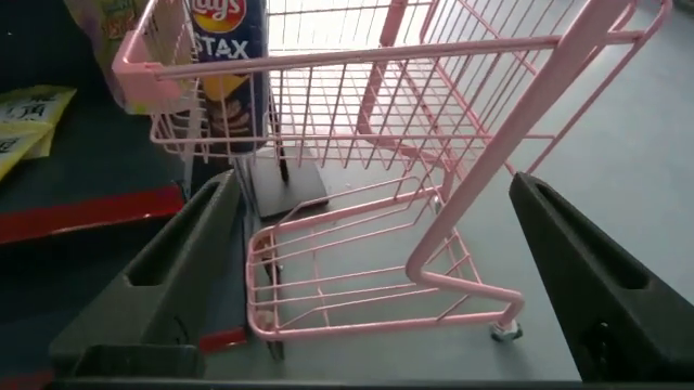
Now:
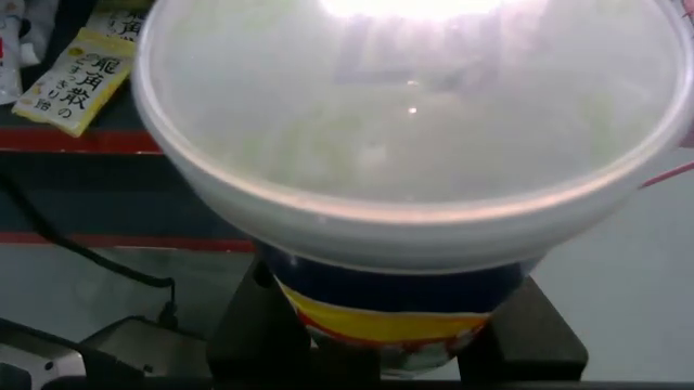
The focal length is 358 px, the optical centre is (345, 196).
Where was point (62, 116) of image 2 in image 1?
out of view
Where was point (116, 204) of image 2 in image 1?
[29, 334]
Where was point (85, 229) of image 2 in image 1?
out of view
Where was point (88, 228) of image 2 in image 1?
out of view
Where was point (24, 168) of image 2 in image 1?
out of view
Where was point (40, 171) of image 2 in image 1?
out of view
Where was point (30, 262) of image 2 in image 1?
out of view
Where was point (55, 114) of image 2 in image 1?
out of view
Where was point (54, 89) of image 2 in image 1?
out of view
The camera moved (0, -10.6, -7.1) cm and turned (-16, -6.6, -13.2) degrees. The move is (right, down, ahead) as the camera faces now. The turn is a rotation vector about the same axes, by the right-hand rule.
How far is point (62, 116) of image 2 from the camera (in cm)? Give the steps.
In image 1: out of view, so can't triangulate
Depth by eye ~ 54.6 cm
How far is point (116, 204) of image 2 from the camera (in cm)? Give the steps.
In image 1: (29, 334)
Lens distortion: small
Without the rotation = (29, 334) rotated by (16, 6.6, 13.2) degrees = (96, 161)
Shift in y = 161 - 204 = -43 px
Pixels from centre = 161 - 196 = -35 px
Depth = (focal length * move down - pixels from centre * move ahead) / shift = (358 * (-10.6) - (-35) * (-7.1)) / (-43) = (-3794.8 - 248.5) / (-43) = -4043.3 / (-43) = 94.0 cm
